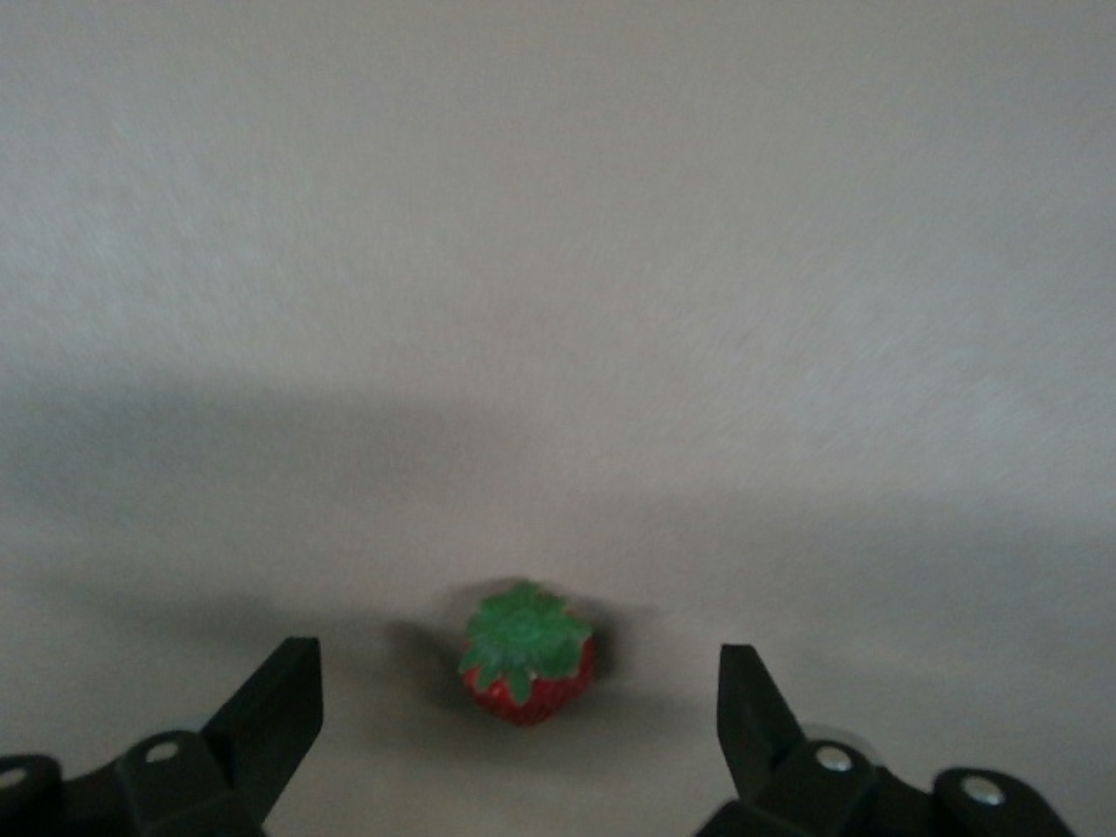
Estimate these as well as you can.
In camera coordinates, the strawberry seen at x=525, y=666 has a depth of 15.7 centimeters.
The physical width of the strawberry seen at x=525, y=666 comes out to 3.0 centimeters.
